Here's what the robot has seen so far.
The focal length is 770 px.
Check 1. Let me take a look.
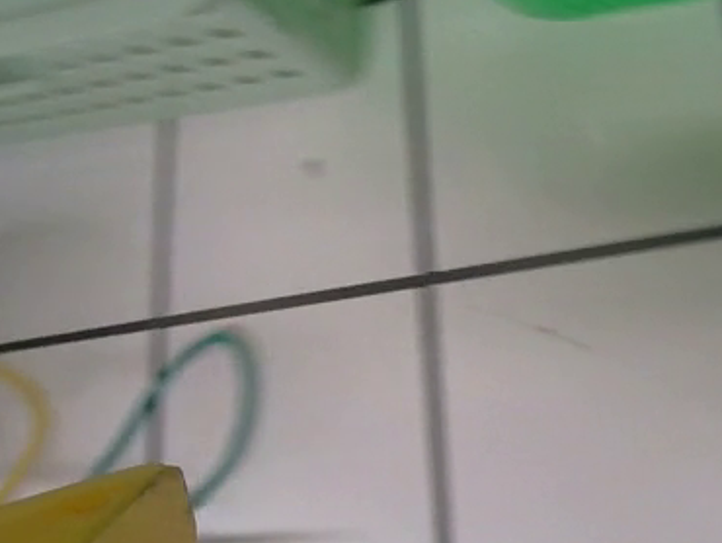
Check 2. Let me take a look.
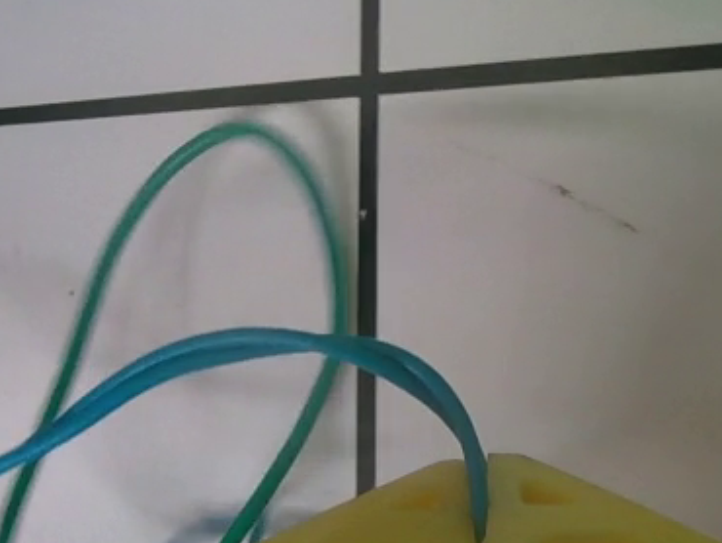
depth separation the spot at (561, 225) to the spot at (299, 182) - 2.3 cm
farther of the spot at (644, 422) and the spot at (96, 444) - The spot at (96, 444)
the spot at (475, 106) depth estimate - 12.6 cm
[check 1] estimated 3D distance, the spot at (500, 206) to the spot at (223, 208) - 10.0 cm
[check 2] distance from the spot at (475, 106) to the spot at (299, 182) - 3.6 cm
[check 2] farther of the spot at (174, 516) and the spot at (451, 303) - The spot at (174, 516)
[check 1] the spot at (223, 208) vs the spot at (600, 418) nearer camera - The spot at (600, 418)
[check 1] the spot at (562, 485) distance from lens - 20.0 cm
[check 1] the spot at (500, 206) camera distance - 22.3 cm
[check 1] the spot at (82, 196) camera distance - 30.5 cm
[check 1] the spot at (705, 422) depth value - 18.6 cm
